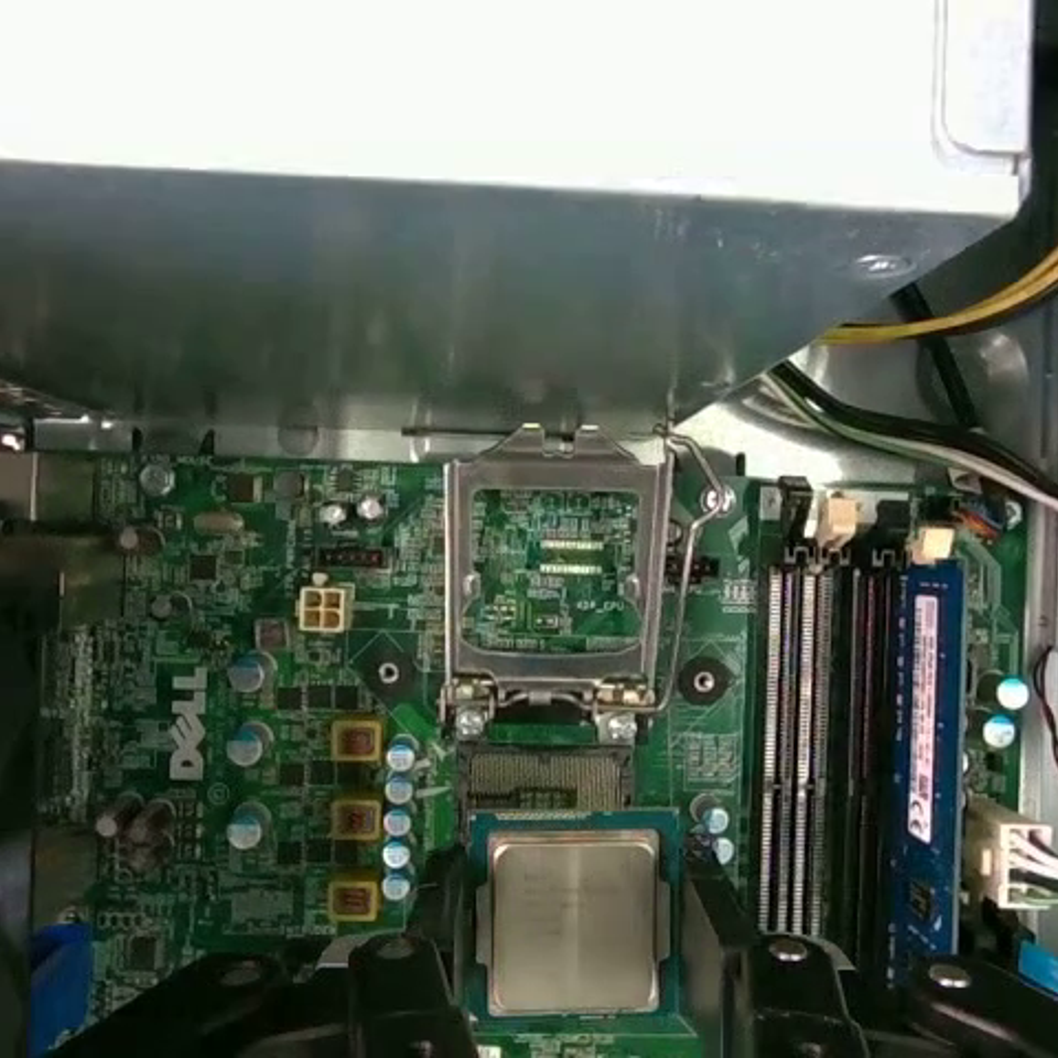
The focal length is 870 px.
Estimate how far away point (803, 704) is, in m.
0.206
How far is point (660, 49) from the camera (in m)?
0.067
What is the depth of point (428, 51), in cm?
6.6
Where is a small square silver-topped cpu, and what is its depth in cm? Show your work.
Location: (576, 948)
Opposite edges: (574, 832), (574, 1012)
Size in the image = 1012 - 832 = 180 px
Real size ≈ 3.2 cm
Distance = focal length · real size / size in the image = 870 · 3.2 / 180 = 15.5 cm
